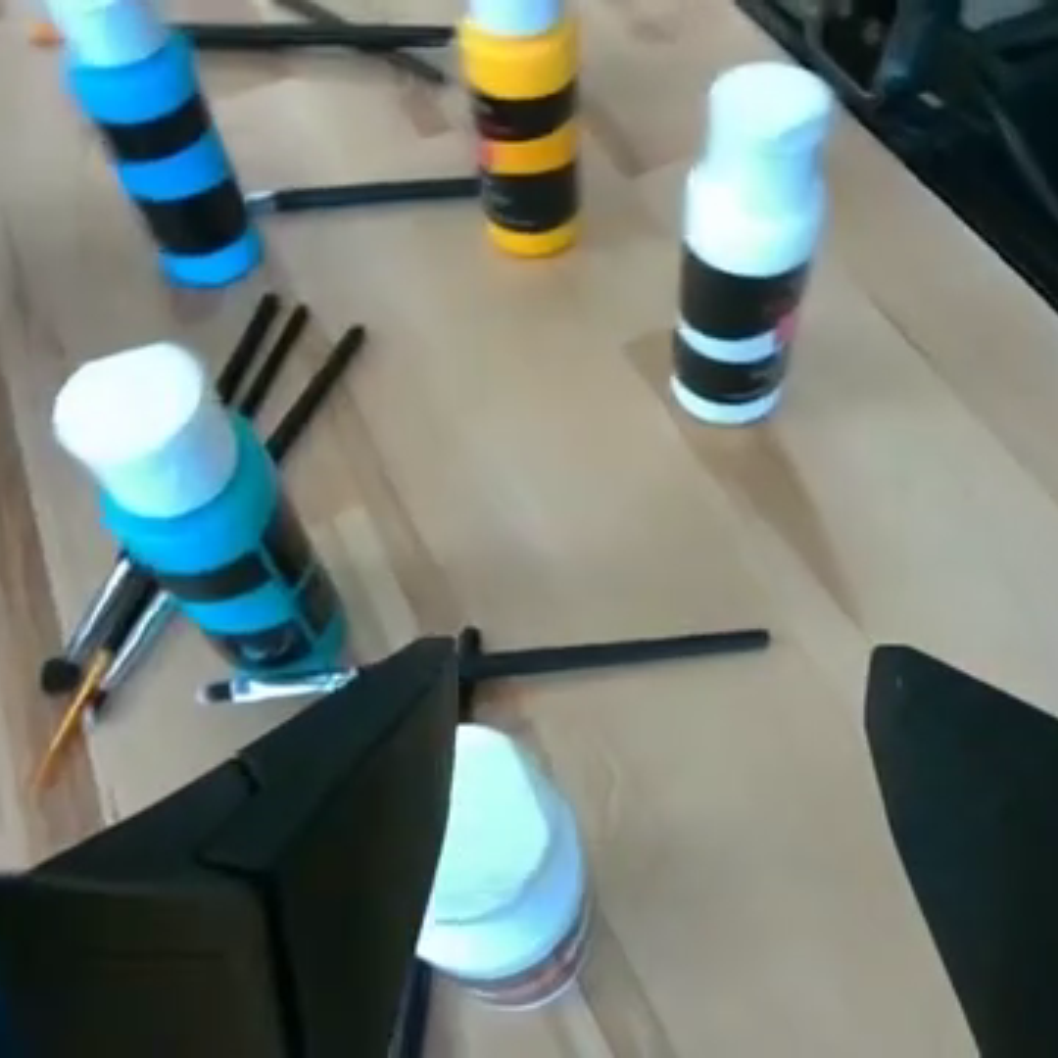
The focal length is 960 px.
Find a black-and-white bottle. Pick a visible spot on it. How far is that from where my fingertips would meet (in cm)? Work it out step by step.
Where the fingertips would meet: at (670, 703), depth ≈ 11.0 cm
Black-and-white bottle: at (745, 248), depth ≈ 22.6 cm
Ahead = object depth − fingertip depth = 22.6 − 11.0 = 11.6 cm
Right of the fingertips ≈ 2.9 cm
Down from the fingertips ≈ -8.8 cm
Total distance = √(ahead² + right² + down²) = √(11.6² + 2.9² + (-8.8)²) = 14.8 cm
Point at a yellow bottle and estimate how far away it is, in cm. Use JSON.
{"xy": [521, 127], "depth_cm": 27.8}
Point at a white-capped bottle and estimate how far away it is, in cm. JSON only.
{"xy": [495, 886], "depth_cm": 12.3}
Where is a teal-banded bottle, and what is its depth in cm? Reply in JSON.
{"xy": [198, 501], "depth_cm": 18.1}
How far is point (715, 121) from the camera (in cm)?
21.1
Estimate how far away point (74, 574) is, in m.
0.263
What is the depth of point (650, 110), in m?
0.362
